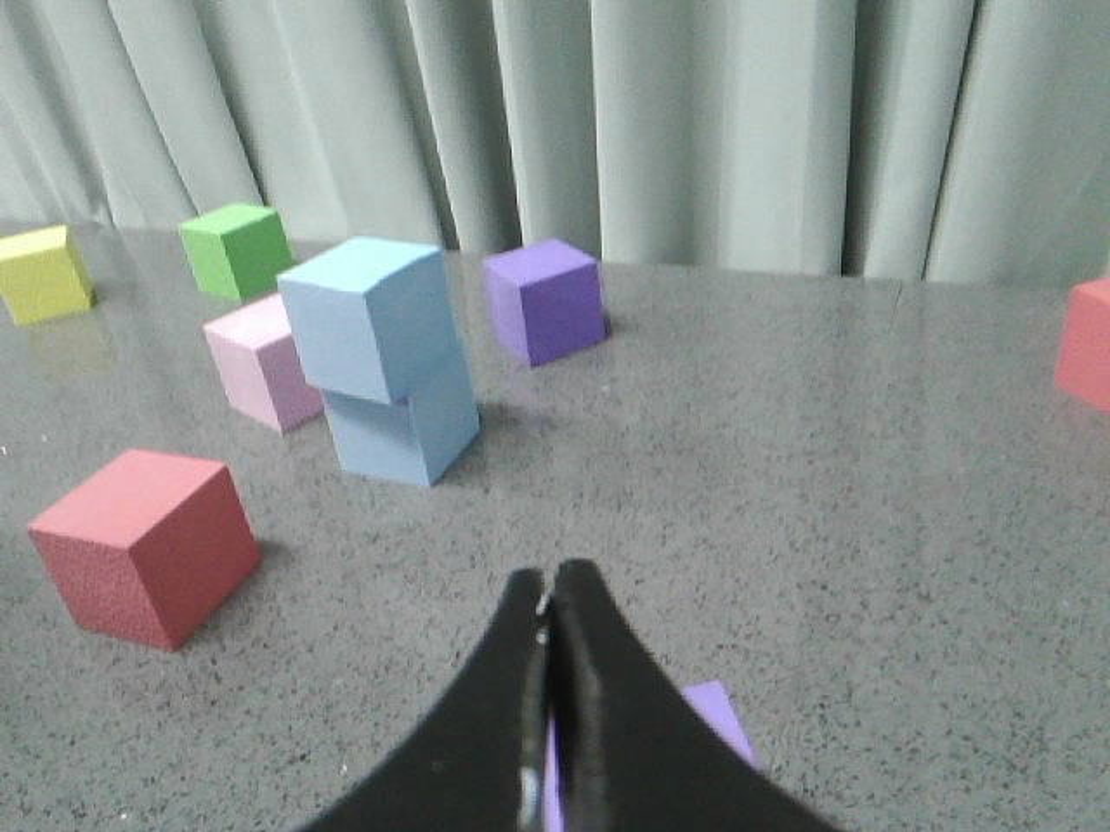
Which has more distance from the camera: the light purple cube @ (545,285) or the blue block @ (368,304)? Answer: The light purple cube
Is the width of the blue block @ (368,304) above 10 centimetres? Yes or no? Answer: No
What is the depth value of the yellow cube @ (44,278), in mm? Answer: About 735 millimetres
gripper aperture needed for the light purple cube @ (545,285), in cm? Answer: About 7.8 centimetres
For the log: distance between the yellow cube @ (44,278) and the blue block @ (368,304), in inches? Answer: About 19.0 inches
